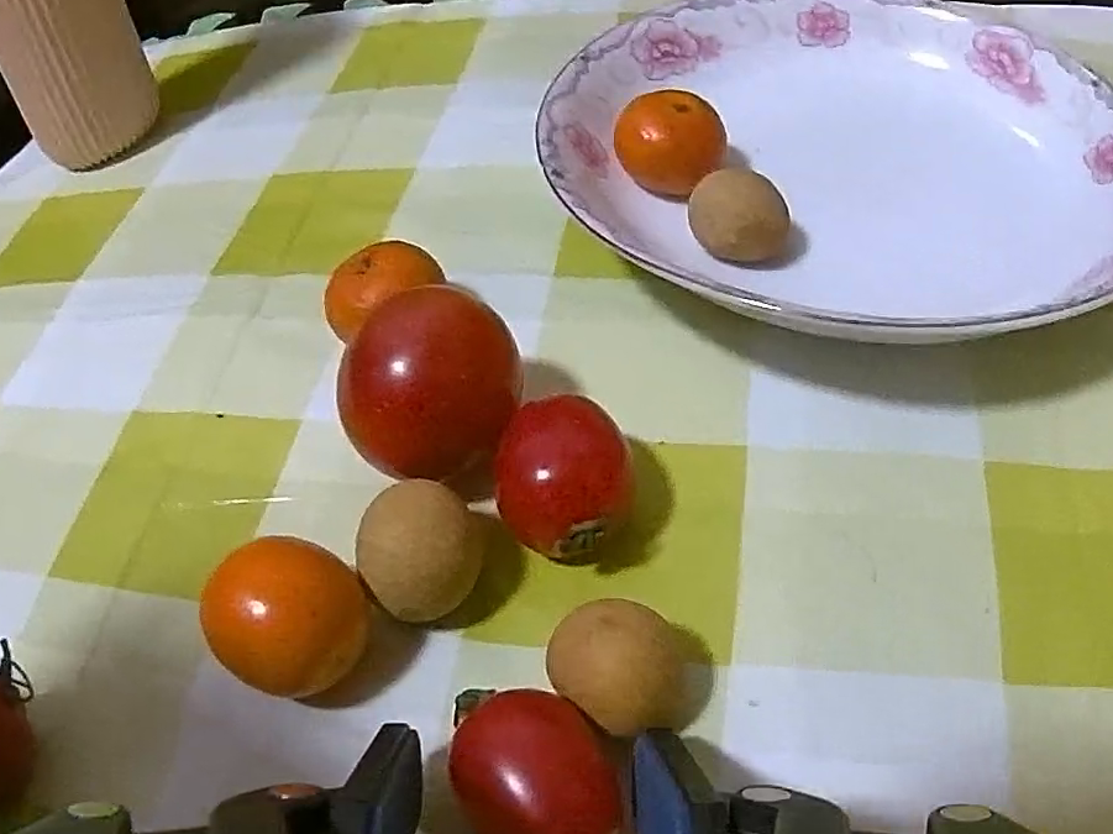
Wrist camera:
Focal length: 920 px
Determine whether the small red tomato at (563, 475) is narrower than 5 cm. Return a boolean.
True
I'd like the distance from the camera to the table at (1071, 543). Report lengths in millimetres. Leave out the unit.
177
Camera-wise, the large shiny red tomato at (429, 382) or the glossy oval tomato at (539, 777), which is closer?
glossy oval tomato
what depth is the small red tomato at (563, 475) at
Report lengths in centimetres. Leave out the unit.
18.1
